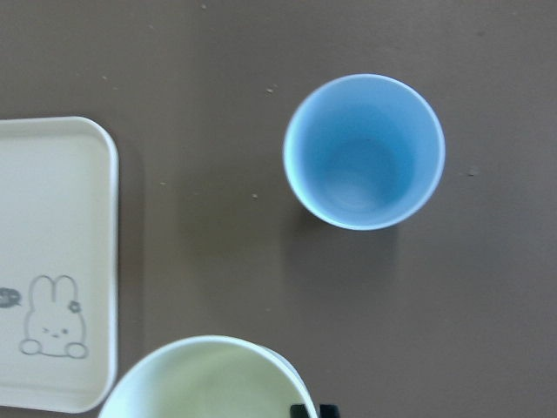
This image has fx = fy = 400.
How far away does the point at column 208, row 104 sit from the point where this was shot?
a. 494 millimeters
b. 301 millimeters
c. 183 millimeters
b
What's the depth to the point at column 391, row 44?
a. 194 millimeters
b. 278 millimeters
b
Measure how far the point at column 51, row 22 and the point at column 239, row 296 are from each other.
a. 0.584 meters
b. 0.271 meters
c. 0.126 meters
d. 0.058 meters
b
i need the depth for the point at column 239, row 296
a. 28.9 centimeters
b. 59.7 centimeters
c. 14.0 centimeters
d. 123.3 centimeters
a
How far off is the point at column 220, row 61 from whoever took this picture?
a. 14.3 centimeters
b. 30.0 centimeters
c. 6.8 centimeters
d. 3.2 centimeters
b
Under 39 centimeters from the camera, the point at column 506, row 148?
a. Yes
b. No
a
